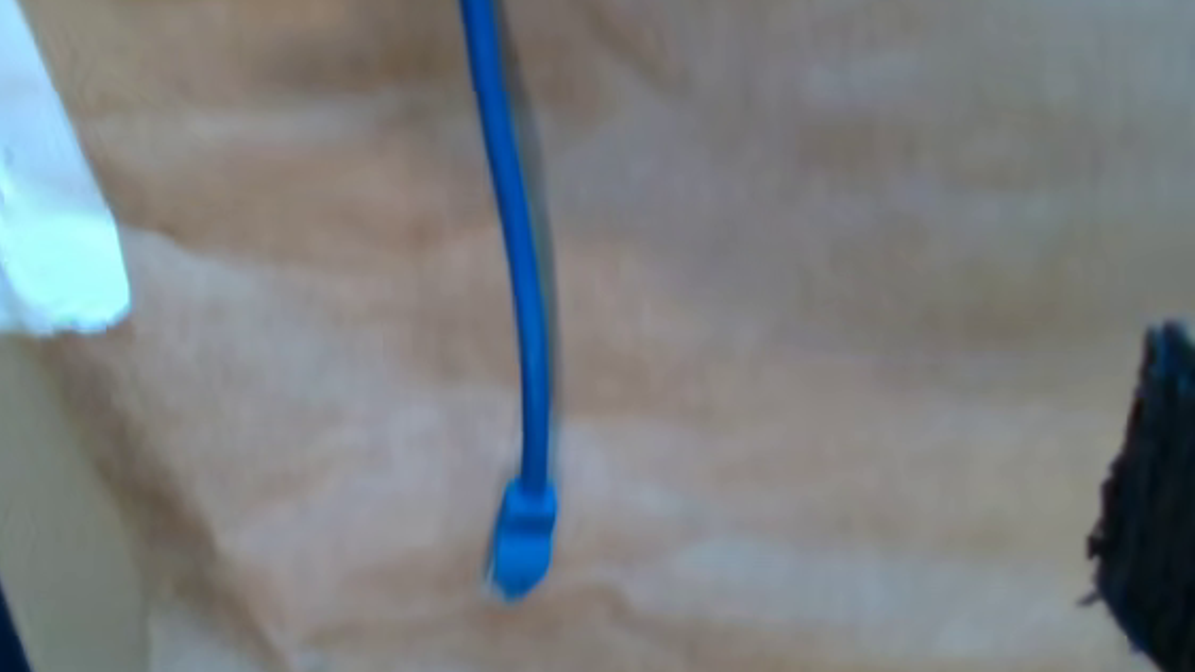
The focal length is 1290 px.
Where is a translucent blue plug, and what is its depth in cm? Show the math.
Position in the image: (522, 541)
Endpoints: (494, 537), (550, 544)
Span in the image = sqrt((550 - 494)^2 + (544 - 537)^2) = 56 px
Real span: about 1.4 cm
Distance = focal length * real span / span in the image = 1290 * 1.4 / 56 = 32.2 cm
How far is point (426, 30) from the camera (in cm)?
26.3
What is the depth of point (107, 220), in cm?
29.6
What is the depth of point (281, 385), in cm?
30.5
